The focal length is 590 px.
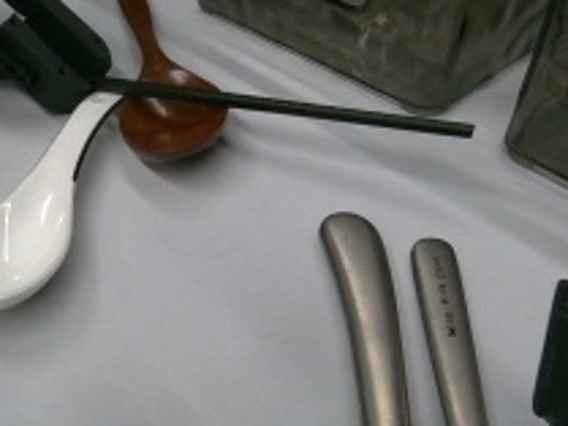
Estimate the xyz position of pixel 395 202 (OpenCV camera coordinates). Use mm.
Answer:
(36, -3, 205)

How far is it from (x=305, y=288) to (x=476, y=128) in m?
0.099

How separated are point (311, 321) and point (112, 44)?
190 mm

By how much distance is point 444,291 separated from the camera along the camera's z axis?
17.4 cm

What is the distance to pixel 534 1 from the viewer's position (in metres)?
0.243

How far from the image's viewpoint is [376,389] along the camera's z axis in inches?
5.95

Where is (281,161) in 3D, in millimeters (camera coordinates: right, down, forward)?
(-2, -19, 221)

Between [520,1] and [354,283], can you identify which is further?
[520,1]

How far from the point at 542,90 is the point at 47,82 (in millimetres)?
178

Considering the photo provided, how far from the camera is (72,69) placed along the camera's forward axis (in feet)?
0.777

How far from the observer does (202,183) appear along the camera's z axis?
214 millimetres

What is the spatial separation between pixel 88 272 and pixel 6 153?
8.1 centimetres

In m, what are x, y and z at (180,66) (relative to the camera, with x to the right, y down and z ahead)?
(-0.048, -0.067, 0.273)

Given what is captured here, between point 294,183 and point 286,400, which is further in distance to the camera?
point 294,183

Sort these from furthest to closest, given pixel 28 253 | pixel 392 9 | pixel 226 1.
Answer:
pixel 226 1
pixel 392 9
pixel 28 253

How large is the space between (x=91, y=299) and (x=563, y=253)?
143 millimetres

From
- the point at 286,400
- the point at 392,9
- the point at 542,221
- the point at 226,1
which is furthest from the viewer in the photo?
the point at 226,1

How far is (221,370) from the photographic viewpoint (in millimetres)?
158

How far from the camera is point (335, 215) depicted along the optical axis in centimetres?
19.4

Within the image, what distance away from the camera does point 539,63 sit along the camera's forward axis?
0.196 m

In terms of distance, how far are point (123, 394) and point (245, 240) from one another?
6.5 cm

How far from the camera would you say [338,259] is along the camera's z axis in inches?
7.19

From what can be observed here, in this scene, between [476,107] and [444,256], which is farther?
[476,107]
